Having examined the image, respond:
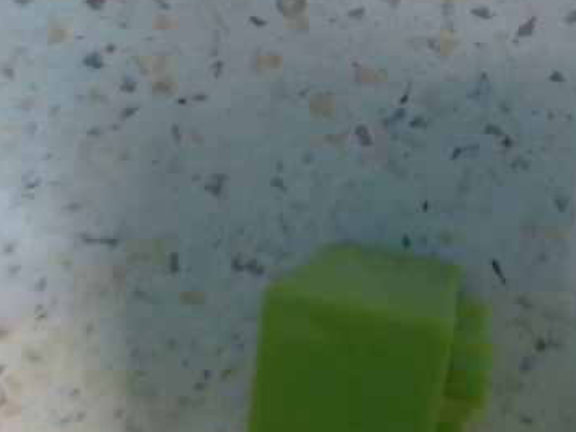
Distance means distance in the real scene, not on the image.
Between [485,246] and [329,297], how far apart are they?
0.034 meters

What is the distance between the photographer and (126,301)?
103mm

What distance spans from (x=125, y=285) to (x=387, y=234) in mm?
42

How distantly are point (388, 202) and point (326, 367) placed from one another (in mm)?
35

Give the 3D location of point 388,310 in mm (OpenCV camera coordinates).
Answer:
(10, 9, 60)

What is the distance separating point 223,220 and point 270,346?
0.121 ft

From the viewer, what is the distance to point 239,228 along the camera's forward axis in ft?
0.317

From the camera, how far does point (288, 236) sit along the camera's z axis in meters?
0.095

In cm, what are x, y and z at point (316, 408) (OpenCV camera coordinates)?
(0.3, 1.9, 6.2)

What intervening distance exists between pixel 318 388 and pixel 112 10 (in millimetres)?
65

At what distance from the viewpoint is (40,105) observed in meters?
0.103

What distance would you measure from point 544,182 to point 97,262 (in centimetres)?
6.8

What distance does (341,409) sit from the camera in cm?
6.2

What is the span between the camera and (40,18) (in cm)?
10.2

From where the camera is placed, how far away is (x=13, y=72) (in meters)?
0.104

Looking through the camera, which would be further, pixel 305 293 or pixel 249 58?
pixel 249 58

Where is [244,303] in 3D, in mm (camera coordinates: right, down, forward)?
(-6, 13, 98)

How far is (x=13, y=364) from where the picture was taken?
0.361ft

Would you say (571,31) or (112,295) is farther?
(112,295)

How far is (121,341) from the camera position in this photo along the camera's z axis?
0.341ft
